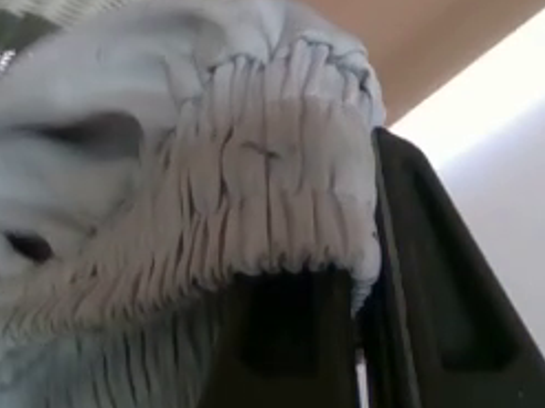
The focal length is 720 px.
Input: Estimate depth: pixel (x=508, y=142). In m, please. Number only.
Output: 0.88
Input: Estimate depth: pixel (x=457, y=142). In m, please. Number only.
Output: 0.94
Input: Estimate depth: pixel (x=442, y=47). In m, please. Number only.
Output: 0.96
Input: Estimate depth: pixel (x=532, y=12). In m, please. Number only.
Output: 0.88
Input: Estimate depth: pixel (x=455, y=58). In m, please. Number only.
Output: 0.96
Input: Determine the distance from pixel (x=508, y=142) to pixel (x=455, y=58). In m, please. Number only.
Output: 0.15
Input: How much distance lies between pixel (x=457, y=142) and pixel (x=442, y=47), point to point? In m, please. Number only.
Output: 0.13
